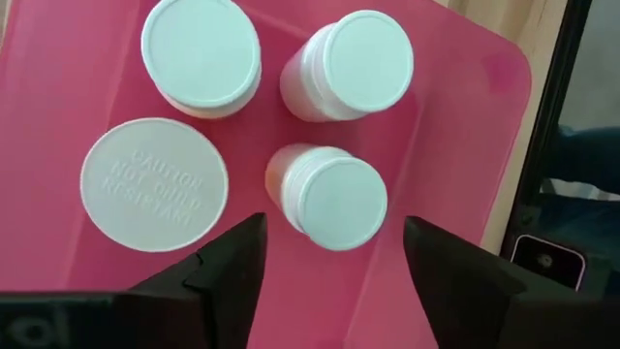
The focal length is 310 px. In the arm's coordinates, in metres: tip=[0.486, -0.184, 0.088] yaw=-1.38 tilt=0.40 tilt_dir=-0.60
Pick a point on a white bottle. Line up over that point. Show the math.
White bottle: at (325, 187)
Going straight down, the gripper lands at: (332, 226)
Gap right in the picture ≈ -0.003 m
Gap up in the picture ≈ 0.015 m
Picture right, in the arm's axes = (cos(yaw), sin(yaw)) = (cos(-1.38), sin(-1.38)) = (0.190, -0.982)
Picture up, in the arm's axes = (-sin(yaw), cos(yaw)) = (0.982, 0.190)
Move = gap right × picture right + gap up × picture up = -0.003 × (0.190, -0.982) + 0.015 × (0.982, 0.190) = (0.014, 0.006) m
Goal = tip + move = (0.486, -0.184) + (0.014, 0.006) = (0.500, -0.178) m
Distance to move = √(0.014² + 0.006²) = 0.015 m
Lined up to begin with (within 0.02 m)? 0.015 < 0.02, so yes
